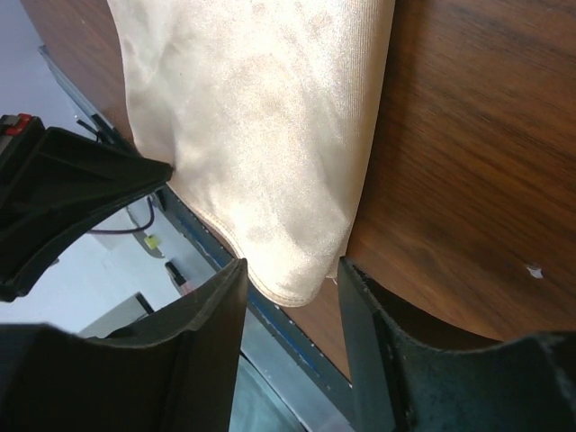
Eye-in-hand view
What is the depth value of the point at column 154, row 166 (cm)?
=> Roughly 25.3 centimeters.
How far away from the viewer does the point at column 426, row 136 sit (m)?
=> Depth: 0.119 meters.
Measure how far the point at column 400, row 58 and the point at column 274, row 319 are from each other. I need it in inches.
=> Approximately 14.7 inches.
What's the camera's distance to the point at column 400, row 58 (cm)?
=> Close to 11.0 centimeters.
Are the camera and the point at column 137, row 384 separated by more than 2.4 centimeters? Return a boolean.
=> True
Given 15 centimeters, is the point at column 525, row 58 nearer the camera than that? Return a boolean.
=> True
